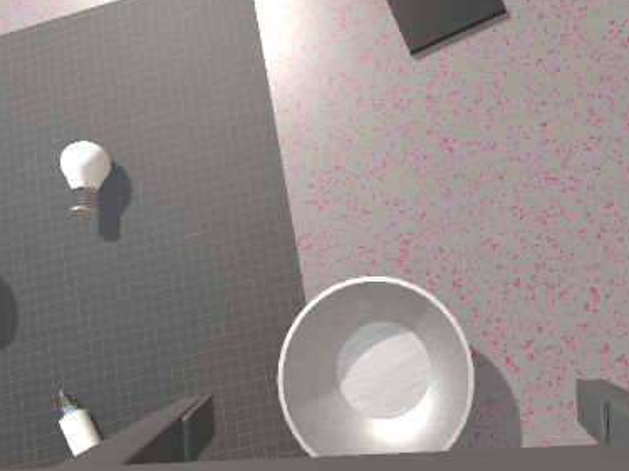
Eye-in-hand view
The bowl seen at (374, 371) sits 33.5 centimetres from the camera.
The bulb seen at (84, 173) sits 40.1 centimetres from the camera.
The spot at (104, 250) and the bowl seen at (374, 371) sit about 22.6 centimetres from each other.
The distance from the camera to the spot at (25, 24) is 47.6 centimetres.
From the lens, the spot at (499, 67) is about 34.5 centimetres away.
The real-world distance between the spot at (488, 354) and the bulb seen at (84, 173) is approximately 31.4 centimetres.
Measured point to point, the spot at (562, 227) and the spot at (561, 253) are 1.8 centimetres apart.
